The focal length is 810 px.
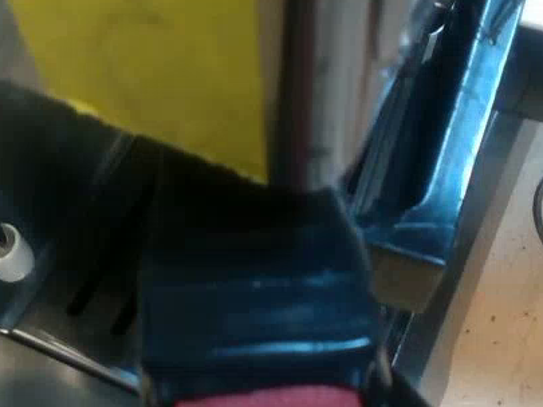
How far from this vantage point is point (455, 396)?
29.7 cm

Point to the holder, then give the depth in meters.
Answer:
[452, 134], 0.153 meters

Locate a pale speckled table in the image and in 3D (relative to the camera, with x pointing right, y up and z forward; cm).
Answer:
(510, 350), at (8.9, -5.5, 30.7)

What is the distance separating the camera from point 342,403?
0.082 metres

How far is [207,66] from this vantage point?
70 millimetres

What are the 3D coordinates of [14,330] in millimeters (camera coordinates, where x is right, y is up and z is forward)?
(-80, -39, 249)

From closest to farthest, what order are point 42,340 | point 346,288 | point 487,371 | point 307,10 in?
point 307,10 < point 346,288 < point 42,340 < point 487,371

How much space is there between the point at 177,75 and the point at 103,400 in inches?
7.31

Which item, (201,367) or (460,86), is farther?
(460,86)

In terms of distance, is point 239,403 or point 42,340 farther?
point 42,340

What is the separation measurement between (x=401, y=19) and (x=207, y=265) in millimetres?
32

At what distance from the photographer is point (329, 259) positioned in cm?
8.6

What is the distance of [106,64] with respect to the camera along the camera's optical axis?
3.06 inches

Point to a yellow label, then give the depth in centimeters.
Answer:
(134, 15), 7.0 centimeters

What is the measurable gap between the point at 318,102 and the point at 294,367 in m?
0.028

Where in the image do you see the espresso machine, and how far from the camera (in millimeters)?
(334, 39), 66 millimeters

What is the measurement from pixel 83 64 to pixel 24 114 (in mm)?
160

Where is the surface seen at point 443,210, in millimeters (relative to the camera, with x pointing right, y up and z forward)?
(31, -1, 148)

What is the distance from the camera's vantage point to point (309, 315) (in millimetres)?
83

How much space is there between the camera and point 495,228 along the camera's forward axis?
334mm

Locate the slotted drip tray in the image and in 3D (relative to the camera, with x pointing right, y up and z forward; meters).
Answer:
(101, 295), at (-0.054, -0.029, 0.256)

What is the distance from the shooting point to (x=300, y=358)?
82 millimetres
